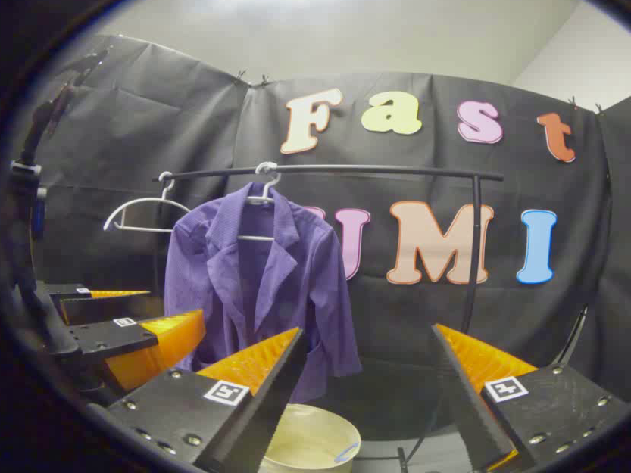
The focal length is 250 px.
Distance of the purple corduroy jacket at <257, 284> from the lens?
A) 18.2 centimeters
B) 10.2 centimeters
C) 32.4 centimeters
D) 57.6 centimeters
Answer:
D
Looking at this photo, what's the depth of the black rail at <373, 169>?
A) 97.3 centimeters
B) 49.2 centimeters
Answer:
B
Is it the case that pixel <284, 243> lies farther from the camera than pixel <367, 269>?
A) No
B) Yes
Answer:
A
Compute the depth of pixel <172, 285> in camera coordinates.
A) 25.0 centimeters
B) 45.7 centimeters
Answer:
B
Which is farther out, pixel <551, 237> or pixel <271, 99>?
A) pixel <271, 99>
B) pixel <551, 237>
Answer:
A
